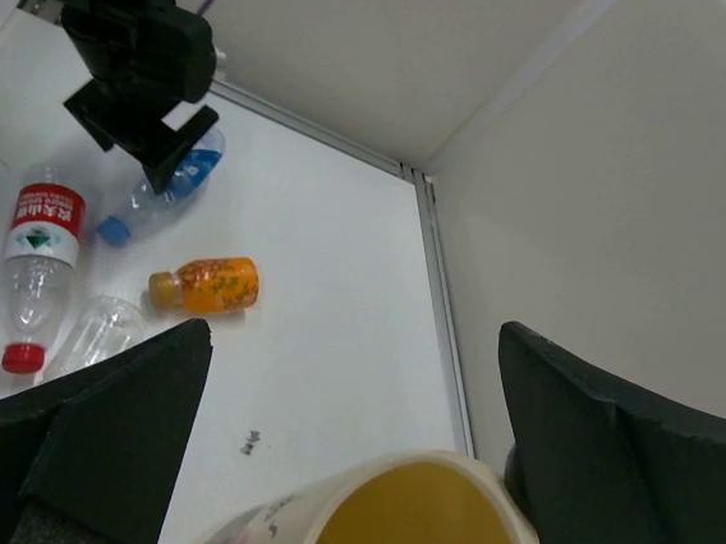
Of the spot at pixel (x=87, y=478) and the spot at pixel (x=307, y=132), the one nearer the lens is the spot at pixel (x=87, y=478).
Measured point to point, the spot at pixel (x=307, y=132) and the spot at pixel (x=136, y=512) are 86.7 centimeters apart.
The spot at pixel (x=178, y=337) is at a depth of 12.9 centimeters.
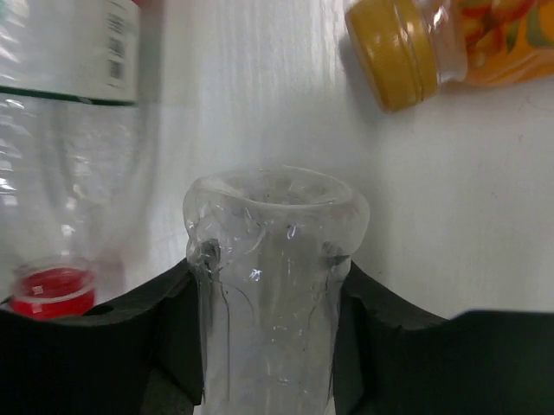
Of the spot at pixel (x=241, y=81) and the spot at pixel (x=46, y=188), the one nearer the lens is the spot at pixel (x=241, y=81).
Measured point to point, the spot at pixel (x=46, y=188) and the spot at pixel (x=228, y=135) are 10.5 centimeters apart.
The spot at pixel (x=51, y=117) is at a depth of 16.7 centimeters.
